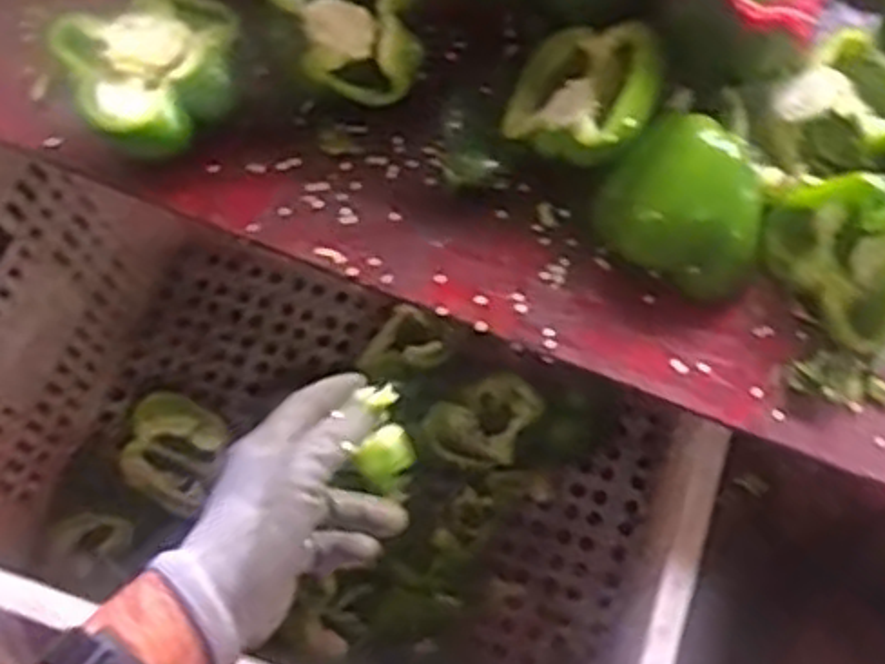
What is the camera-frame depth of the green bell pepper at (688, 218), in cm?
54.5
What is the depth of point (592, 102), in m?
0.540
